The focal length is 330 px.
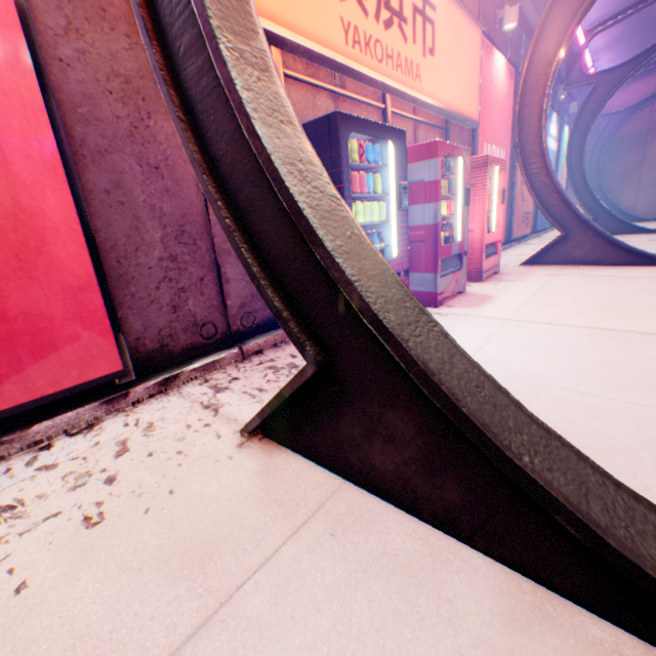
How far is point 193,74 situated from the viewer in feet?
4.92

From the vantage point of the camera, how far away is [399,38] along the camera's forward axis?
171 inches

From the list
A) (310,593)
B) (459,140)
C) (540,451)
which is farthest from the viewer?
(459,140)

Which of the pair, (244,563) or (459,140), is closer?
(244,563)

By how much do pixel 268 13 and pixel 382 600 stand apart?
13.4 ft

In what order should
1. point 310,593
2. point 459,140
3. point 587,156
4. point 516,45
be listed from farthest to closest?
point 587,156 → point 516,45 → point 459,140 → point 310,593

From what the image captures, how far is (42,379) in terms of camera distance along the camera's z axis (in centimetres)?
212

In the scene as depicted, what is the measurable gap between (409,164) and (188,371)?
11.7ft

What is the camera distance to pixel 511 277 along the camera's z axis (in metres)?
5.98

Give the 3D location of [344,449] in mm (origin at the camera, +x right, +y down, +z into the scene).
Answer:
(80, 572, 1544)

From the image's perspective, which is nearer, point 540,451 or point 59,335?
point 540,451

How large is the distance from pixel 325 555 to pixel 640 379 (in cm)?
240

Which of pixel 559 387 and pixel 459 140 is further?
pixel 459 140

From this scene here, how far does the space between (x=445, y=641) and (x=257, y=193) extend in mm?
1712

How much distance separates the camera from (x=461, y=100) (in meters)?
6.03

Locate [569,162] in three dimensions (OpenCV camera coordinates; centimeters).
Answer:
(843, -578, 1145)

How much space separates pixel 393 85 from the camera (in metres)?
4.36

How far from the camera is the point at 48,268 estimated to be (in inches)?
81.7

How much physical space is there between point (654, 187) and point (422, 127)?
18.3 metres

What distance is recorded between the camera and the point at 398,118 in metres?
5.04

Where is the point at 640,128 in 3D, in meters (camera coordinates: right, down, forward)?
(15.24, -9.73, 16.02)

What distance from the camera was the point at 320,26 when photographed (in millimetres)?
3303

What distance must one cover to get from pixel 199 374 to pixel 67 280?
1.21 metres
